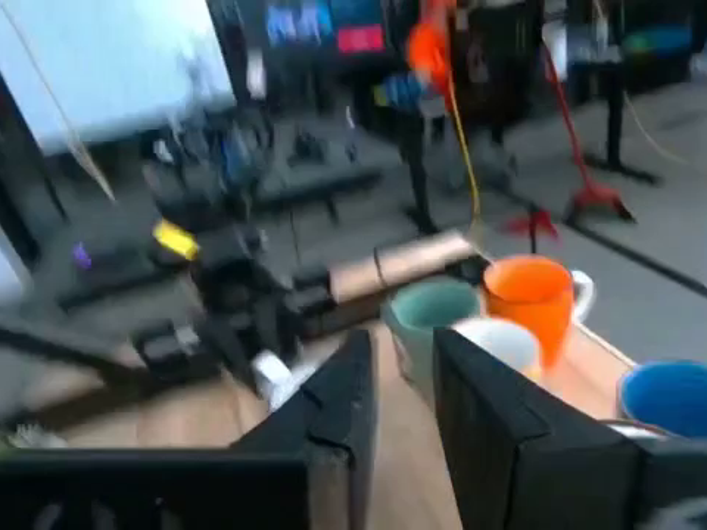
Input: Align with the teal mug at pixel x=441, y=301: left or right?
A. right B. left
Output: A.
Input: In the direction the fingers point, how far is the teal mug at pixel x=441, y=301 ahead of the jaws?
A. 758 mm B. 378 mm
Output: B.
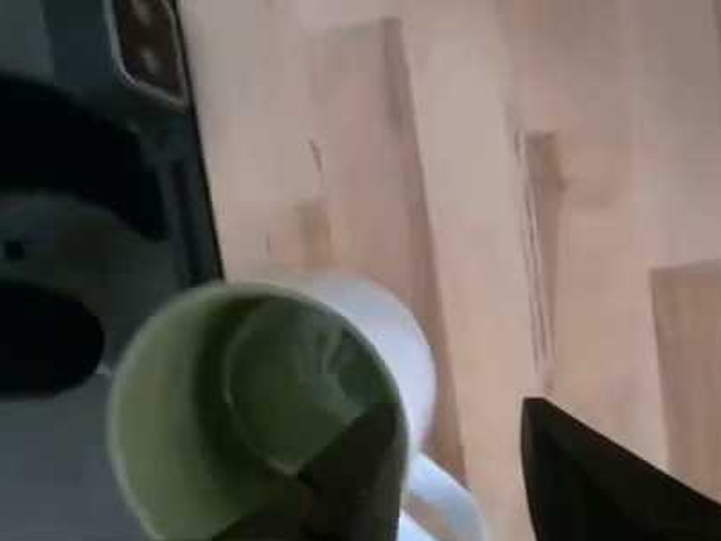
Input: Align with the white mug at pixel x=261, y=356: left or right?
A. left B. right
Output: A.
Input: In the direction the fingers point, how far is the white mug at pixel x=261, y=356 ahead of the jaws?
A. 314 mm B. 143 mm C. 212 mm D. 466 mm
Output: B.
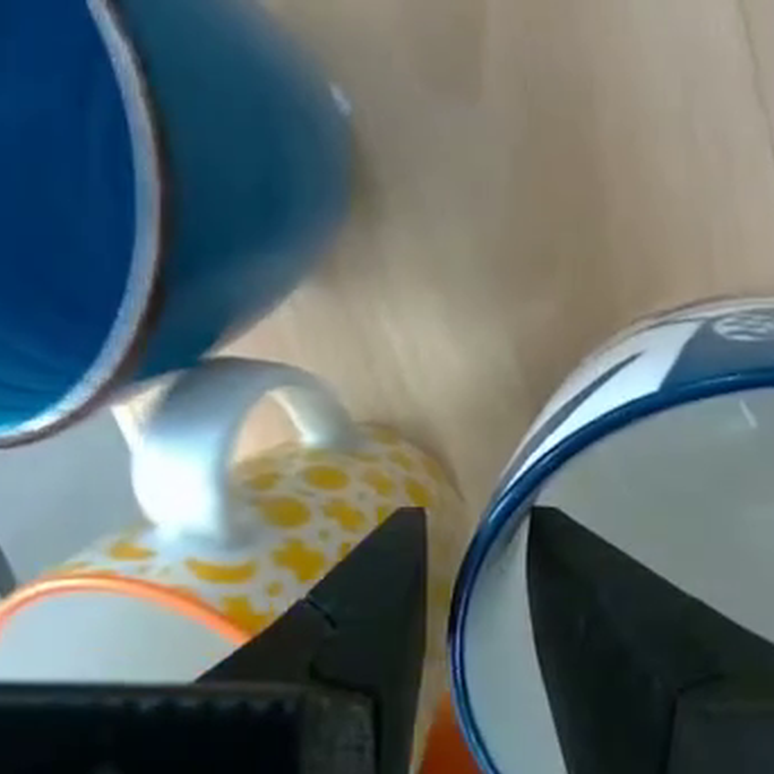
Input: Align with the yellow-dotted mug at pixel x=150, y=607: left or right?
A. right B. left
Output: B.
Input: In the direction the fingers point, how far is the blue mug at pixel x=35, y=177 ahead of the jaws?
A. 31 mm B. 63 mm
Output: B.
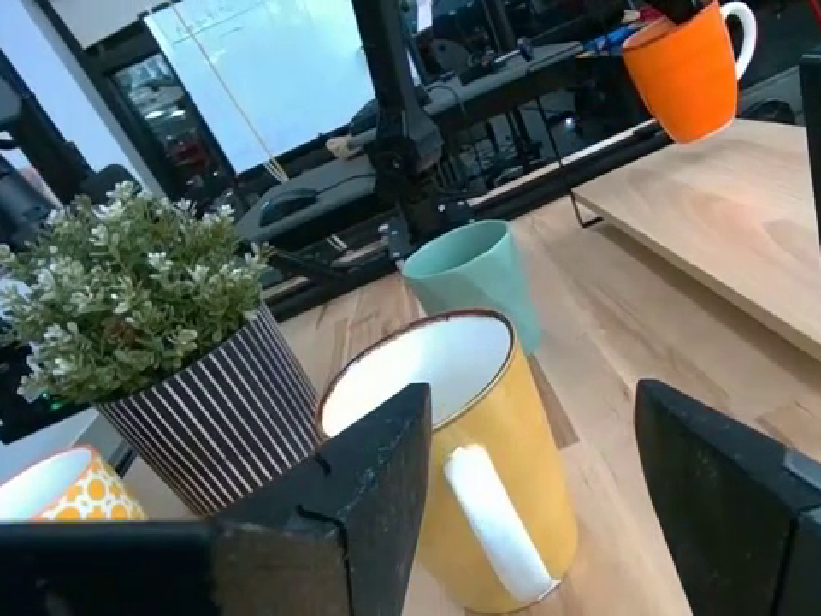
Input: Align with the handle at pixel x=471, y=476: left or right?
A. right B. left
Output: B.
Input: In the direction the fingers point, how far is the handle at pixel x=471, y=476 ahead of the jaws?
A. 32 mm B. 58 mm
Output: B.
